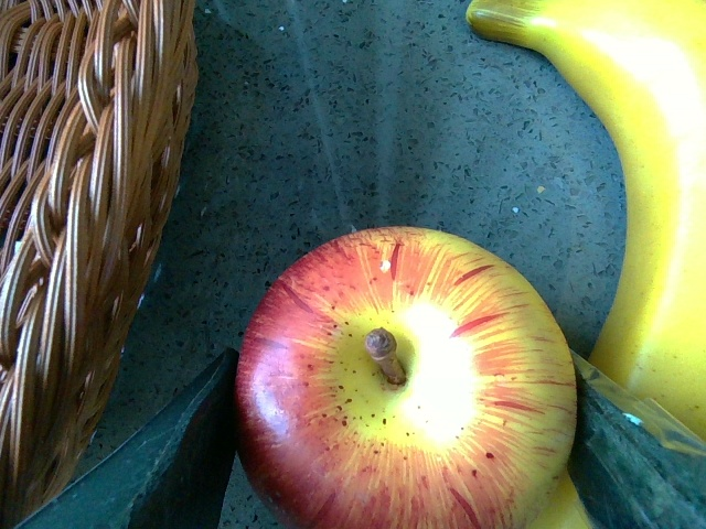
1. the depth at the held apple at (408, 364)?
about 0.082 m
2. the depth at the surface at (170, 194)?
about 0.146 m
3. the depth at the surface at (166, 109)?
about 0.095 m
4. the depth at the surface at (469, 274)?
about 0.083 m
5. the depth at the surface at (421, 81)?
about 0.164 m
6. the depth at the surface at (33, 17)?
about 0.162 m
